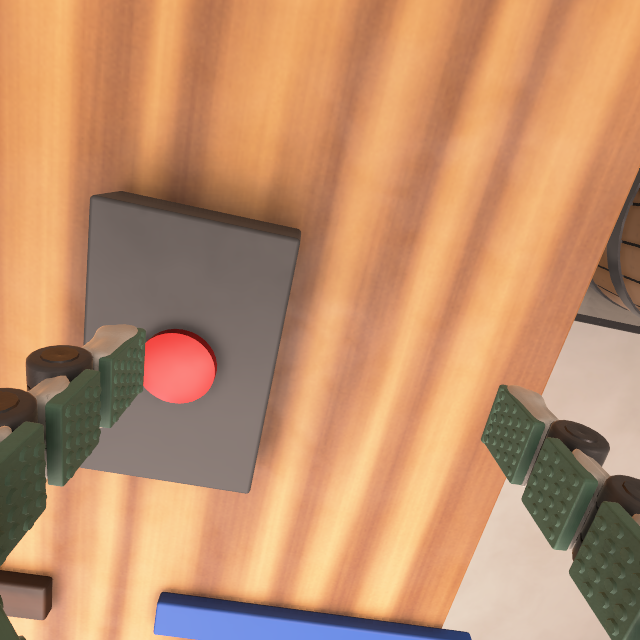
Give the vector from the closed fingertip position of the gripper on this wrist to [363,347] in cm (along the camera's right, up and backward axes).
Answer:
(2.3, 0.7, -9.4)

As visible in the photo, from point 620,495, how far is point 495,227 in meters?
0.152

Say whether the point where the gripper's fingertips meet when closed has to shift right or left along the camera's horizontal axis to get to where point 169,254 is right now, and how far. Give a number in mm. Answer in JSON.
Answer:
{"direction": "left", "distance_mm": 66}

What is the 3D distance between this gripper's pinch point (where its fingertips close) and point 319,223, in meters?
0.100

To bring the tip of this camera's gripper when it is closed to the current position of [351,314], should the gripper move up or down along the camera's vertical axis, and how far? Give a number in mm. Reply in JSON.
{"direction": "up", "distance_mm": 25}

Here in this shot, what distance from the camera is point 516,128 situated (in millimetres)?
207

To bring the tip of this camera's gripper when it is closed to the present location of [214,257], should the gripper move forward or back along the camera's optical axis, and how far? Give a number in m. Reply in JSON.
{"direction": "forward", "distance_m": 0.046}

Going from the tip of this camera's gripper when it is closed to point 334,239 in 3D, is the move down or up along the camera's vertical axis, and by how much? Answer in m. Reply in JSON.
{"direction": "up", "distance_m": 0.063}

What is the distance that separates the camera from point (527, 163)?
0.697 ft

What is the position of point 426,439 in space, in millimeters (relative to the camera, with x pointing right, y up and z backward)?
(63, -71, -263)

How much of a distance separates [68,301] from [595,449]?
0.237m

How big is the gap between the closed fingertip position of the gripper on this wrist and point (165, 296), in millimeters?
93

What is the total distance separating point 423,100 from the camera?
0.664 feet

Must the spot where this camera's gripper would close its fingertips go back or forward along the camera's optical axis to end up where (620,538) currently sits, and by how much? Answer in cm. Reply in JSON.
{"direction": "back", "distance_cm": 5.6}

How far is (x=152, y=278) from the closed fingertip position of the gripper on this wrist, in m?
0.098

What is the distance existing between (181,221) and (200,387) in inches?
2.98

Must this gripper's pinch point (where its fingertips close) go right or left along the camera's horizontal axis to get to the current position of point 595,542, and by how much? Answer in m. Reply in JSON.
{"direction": "right", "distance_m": 0.060}

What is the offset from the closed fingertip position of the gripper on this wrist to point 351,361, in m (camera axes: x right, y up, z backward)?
(0.017, -0.001, -0.097)

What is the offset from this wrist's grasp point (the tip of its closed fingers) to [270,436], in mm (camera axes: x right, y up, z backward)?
(-30, -46, -112)

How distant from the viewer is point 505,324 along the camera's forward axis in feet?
0.788
